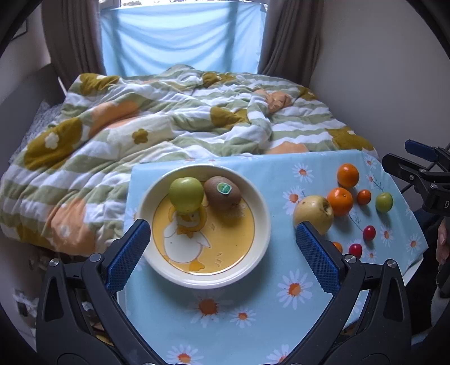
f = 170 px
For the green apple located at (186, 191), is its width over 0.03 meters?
yes
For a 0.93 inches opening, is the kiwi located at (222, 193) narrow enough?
no
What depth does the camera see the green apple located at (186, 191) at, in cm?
24.5 centimeters or so.
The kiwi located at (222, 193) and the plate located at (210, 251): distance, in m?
Approximately 0.091 meters.
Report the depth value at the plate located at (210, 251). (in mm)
Its depth is about 236 millimeters.
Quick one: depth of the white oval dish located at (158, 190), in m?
About 0.271 meters from the camera.
